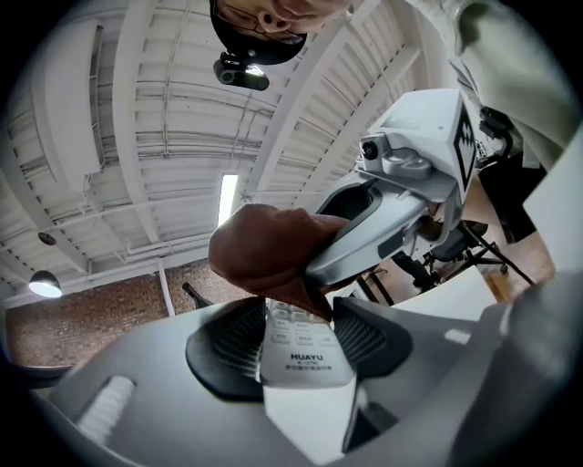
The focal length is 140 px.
distance camera the surface at (263, 198)
Answer in a sentence. Answer: I'd say 3.17 m.
Tell me how far into the scene the surface at (277, 187) sits, measured from the camera. Tell me briefly. Answer: 3.10 m from the camera.
Would the surface at (246, 181) be farther from the viewpoint than the surface at (216, 165)? Answer: yes
